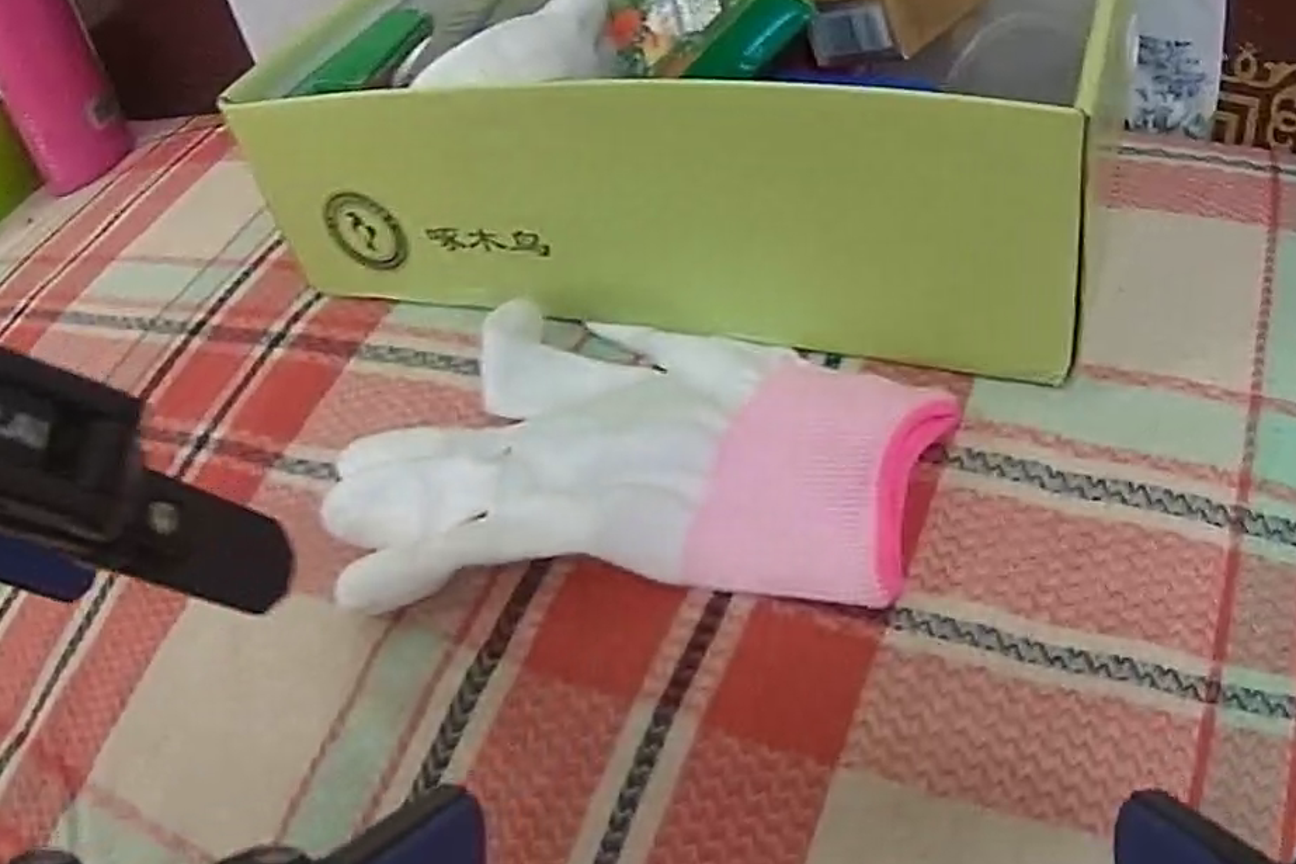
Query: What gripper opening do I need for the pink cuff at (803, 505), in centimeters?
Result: 5 cm
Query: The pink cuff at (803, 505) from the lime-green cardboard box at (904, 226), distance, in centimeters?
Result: 7 cm
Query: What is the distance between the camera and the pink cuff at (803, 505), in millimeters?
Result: 257 mm
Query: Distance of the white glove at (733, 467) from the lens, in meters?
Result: 0.27 m
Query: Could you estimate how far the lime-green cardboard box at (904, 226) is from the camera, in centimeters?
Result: 25 cm
